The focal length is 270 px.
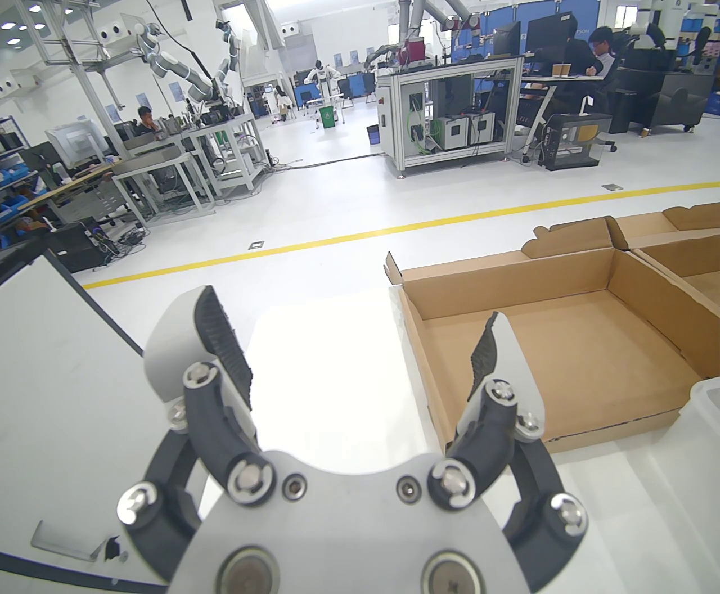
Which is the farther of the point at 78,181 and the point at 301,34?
the point at 301,34

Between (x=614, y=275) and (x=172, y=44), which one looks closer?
(x=614, y=275)

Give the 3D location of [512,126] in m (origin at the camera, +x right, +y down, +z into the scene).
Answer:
(1.713, -1.856, 2.743)

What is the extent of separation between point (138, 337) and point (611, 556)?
2125 mm

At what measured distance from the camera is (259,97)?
576.9 cm

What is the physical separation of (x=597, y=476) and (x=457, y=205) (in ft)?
7.59

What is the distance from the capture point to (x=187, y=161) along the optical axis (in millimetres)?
3119

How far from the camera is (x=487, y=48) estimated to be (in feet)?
8.56

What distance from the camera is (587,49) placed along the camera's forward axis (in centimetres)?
231.8

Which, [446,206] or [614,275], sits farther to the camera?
[446,206]

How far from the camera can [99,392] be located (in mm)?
446

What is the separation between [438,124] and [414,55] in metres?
0.67

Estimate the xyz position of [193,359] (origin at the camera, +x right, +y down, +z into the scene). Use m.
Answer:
(-0.050, 0.018, 0.084)

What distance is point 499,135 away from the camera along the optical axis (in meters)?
2.88

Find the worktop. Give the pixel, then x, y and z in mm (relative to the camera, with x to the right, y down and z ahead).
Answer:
[337,365], at (-18, 91, 379)

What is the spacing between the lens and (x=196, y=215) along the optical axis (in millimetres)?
3182

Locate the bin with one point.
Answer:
(703,404)

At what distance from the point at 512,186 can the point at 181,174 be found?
11.486ft

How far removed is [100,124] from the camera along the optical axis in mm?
3033
